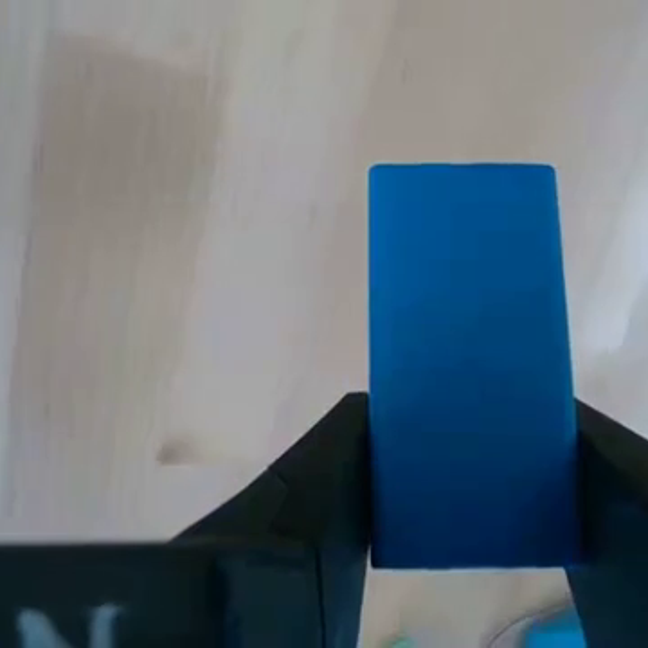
In reality, the blue block at (x=468, y=360) is three centimetres wide.
The range from the camera to the blue block at (x=468, y=360) is eight centimetres.
